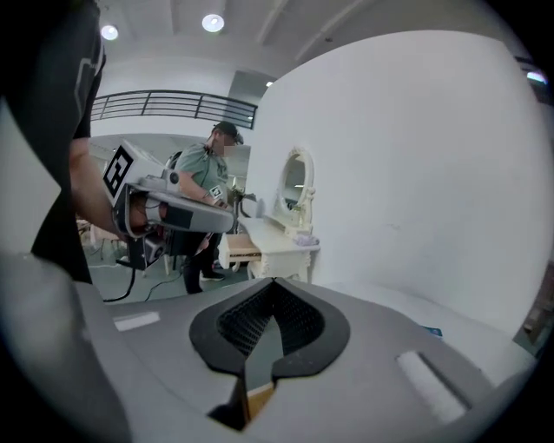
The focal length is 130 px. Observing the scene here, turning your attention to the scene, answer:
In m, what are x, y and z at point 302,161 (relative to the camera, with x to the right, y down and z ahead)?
(0.241, -0.561, 1.157)

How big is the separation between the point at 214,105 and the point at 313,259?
4.208 m

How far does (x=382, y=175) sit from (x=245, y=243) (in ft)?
3.182

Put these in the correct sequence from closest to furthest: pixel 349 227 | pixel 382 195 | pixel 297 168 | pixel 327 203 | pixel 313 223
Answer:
pixel 382 195 < pixel 349 227 < pixel 327 203 < pixel 313 223 < pixel 297 168

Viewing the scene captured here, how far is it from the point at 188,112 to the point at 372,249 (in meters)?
4.316

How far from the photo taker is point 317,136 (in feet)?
3.211

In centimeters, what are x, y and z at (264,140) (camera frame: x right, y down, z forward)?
(-23.1, -148.0, 215.0)

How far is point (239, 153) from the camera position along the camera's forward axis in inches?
151.00

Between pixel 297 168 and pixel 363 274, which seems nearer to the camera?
pixel 363 274

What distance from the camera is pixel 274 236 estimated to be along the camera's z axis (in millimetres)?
1048

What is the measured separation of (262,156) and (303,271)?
201.9 centimetres

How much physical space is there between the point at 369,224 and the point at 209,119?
3860 millimetres

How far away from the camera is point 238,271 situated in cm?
173.6

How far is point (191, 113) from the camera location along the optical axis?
2.355 meters

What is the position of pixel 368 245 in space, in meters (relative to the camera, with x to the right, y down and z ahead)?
(0.492, 0.131, 0.617)

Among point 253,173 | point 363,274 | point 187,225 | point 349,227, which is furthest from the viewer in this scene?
point 253,173

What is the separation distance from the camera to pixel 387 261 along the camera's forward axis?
515 millimetres

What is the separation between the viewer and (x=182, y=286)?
121.9 centimetres

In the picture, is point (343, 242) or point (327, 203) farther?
point (327, 203)

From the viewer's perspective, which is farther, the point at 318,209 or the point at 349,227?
the point at 318,209

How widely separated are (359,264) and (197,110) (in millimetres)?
4287

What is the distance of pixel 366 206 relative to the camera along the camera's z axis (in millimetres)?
640

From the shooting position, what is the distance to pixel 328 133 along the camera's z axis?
0.864m
